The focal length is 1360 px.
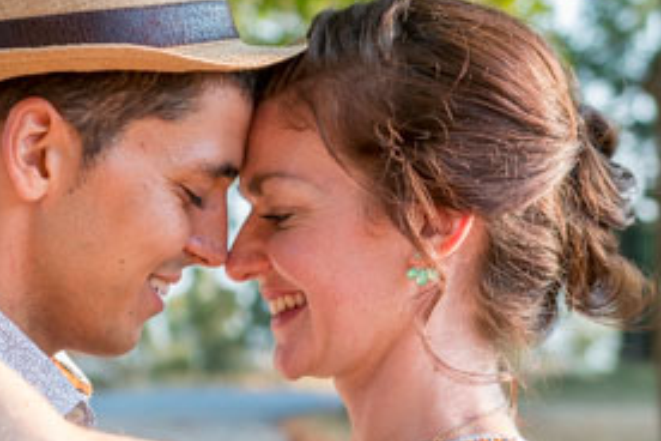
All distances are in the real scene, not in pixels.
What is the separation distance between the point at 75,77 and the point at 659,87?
8.59 m

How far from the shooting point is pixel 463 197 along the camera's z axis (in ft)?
7.32

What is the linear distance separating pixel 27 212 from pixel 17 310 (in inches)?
6.0

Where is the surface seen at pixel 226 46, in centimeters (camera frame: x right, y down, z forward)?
(-16, -27, 210)

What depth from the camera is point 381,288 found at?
2.28 metres

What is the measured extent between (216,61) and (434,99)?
406mm

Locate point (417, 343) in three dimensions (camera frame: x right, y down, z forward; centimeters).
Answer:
(15, 21, 232)

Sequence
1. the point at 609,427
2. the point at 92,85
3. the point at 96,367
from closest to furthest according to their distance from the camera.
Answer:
the point at 92,85
the point at 609,427
the point at 96,367

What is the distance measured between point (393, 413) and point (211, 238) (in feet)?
1.46

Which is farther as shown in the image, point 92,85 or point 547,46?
point 547,46

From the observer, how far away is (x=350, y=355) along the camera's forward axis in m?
2.33

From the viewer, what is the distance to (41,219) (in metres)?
2.03

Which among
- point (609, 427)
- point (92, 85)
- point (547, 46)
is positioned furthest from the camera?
point (609, 427)

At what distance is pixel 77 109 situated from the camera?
1.99 meters

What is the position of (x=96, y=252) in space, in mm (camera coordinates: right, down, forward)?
(-358, 50, 2064)

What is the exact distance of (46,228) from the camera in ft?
6.67

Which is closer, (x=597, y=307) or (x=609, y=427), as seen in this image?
(x=597, y=307)

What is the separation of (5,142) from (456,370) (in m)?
0.85

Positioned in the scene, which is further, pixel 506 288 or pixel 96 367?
pixel 96 367

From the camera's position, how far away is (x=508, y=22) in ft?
7.64

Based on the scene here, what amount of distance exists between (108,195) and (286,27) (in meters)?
12.8

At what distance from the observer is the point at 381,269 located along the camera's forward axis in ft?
7.42

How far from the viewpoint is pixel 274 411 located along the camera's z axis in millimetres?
23909
